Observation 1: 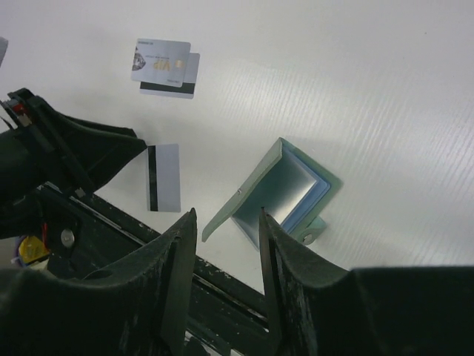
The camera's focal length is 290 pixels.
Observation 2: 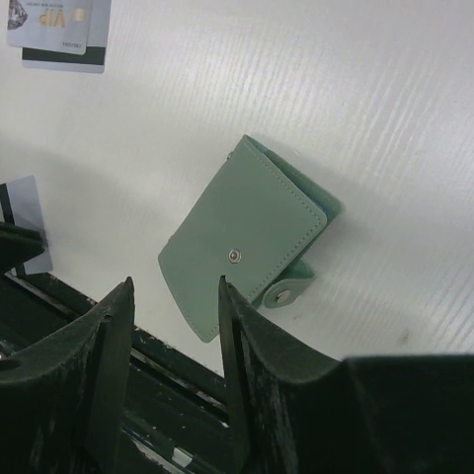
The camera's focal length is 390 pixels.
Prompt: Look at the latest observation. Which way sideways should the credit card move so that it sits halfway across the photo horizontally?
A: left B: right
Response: B

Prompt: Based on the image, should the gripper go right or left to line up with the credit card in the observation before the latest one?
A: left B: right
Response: A

